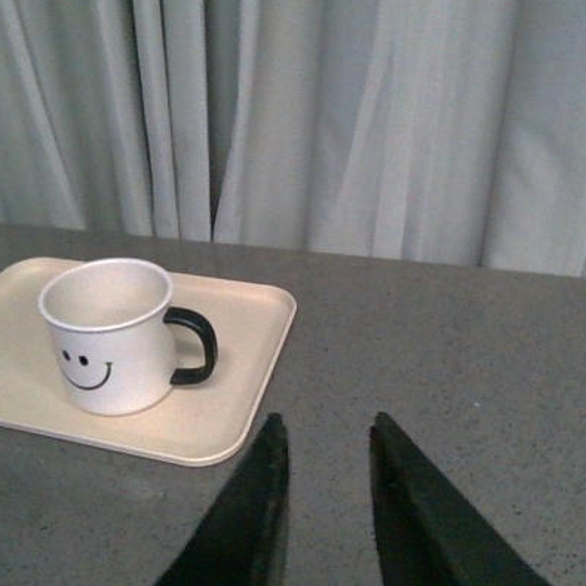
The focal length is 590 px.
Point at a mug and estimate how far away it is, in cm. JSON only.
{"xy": [126, 376], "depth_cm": 41.7}
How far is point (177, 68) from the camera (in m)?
0.583
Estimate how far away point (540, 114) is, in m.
0.528
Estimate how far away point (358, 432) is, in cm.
43.2
